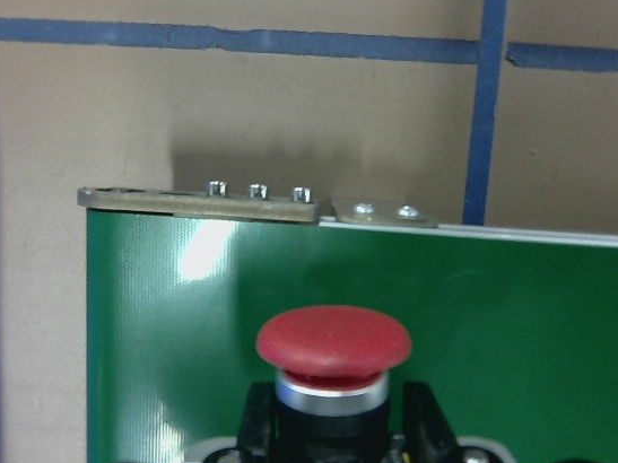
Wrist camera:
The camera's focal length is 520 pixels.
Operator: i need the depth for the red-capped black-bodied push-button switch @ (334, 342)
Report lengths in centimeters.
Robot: 14.1 centimeters or so.
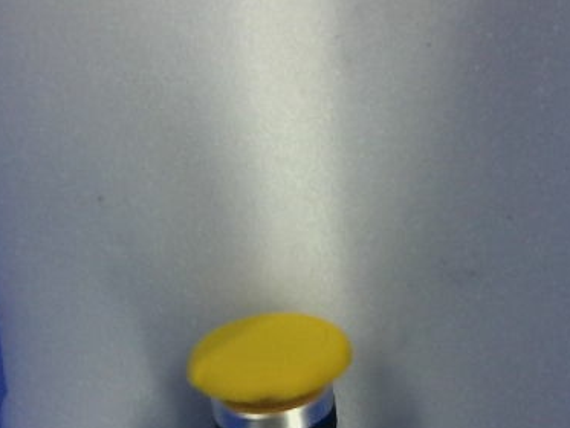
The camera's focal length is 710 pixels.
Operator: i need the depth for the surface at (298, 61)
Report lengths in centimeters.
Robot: 17.2 centimeters or so.
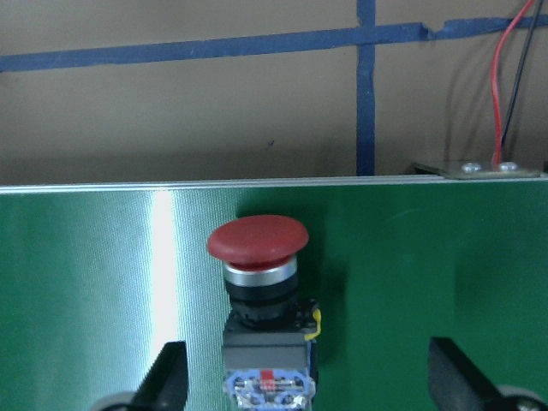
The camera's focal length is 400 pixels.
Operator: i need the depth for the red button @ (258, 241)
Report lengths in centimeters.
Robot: 14.8 centimeters or so.
